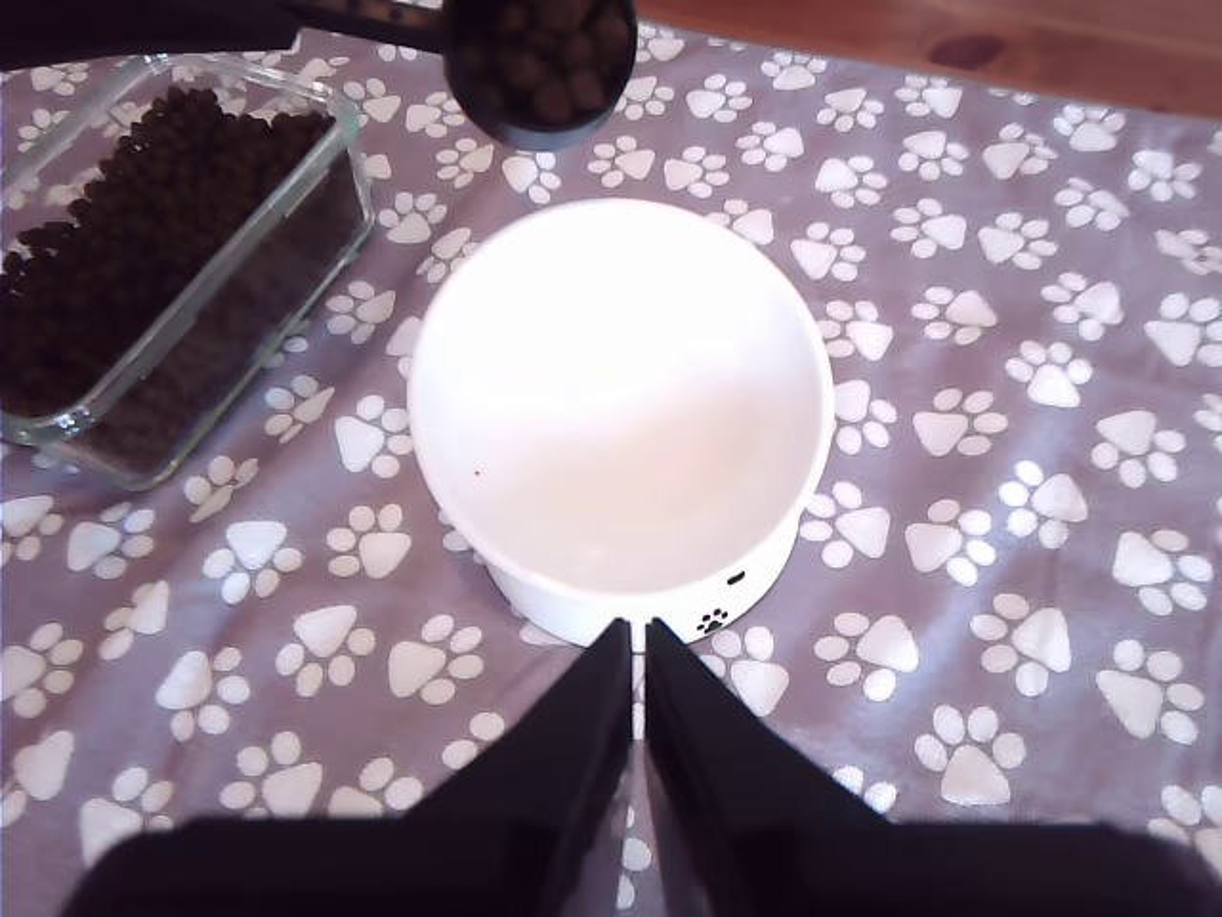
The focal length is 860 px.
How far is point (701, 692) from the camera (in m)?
0.104
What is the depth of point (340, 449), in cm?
34.2
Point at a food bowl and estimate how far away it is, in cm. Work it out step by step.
Pixel: (621, 383)
Opposite edges: (497, 233), (761, 594)
Apparent size = sqrt((761 - 497)^2 + (594 - 233)^2) = 447 px
Actual size: about 14.9 cm
Distance from the camera = focal length * actual size / apparent size = 860 * 14.9 / 447 = 28.7 cm
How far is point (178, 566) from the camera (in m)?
0.315
